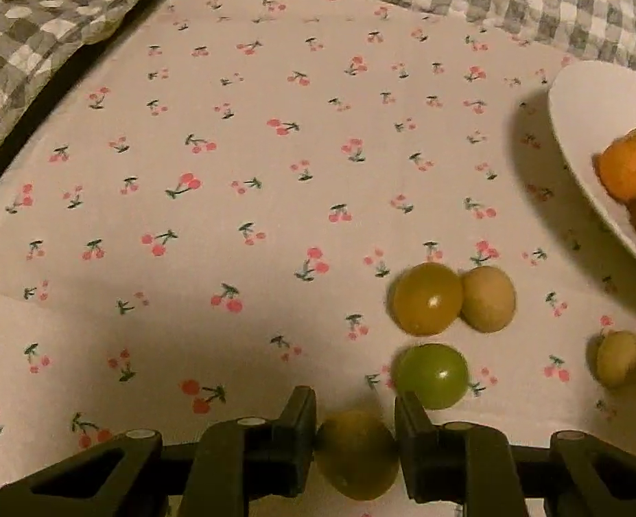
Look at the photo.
- the cherry-print cloth at (231,156) camera range (cm): 26.3
- distance camera to the point at (309,89) (cm): 30.1
- distance from the point at (206,148) to the cherry-print cloth at (231,156) (cm): 1.5
- the point at (270,382) camera distance (cm): 19.8
- the point at (165,101) z-depth (cm): 28.1
